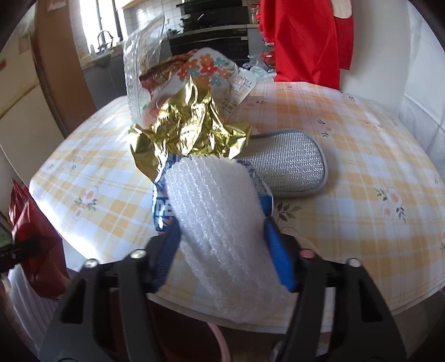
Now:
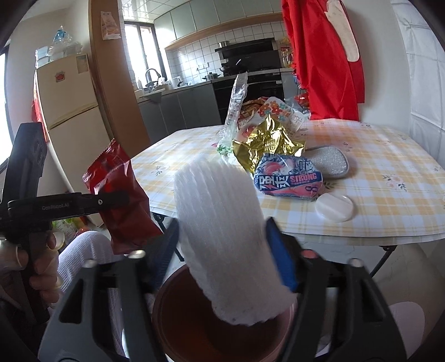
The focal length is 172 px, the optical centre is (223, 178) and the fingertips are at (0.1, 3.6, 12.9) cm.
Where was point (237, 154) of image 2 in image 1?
[137, 150]
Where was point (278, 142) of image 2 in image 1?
[200, 126]
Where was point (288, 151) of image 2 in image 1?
[218, 142]
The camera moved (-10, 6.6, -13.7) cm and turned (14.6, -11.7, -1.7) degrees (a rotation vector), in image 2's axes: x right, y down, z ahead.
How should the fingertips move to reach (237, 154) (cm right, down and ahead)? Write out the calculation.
Same point in image 1: (137, 150)
Lens distortion: too large to triangulate
Depth by eye ~ 36.1 cm
Right of the camera ~ 3.1 cm
Down from the camera ~ -5.1 cm
Offset = (right, down, depth) - fingertips = (3.1, -5.1, 36.1) - (0.1, 3.6, 12.9) = (3.0, -8.7, 23.2) cm
Would the fingertips close on that exact spot? no
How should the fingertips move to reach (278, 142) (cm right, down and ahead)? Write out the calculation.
Same point in image 1: (200, 126)
Lens distortion: too large to triangulate
Depth by eye ~ 34.4 cm
Right of the camera ~ 11.6 cm
Down from the camera ~ -7.6 cm
Offset = (right, down, depth) - fingertips = (11.6, -7.6, 34.4) - (0.1, 3.6, 12.9) = (11.5, -11.2, 21.5) cm
Would the fingertips close on that exact spot? no
